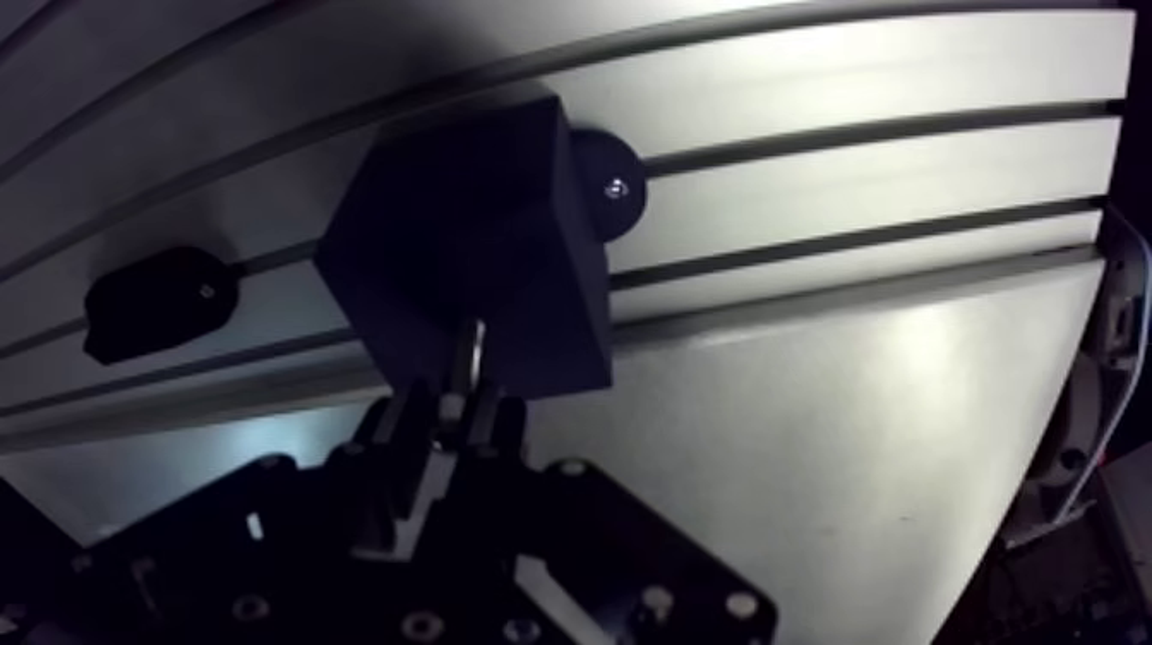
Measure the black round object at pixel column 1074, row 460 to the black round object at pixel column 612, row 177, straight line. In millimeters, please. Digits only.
349
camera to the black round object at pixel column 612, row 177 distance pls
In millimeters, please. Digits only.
229
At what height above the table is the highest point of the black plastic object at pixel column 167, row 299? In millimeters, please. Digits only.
22
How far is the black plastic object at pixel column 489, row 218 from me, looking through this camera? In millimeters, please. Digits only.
173
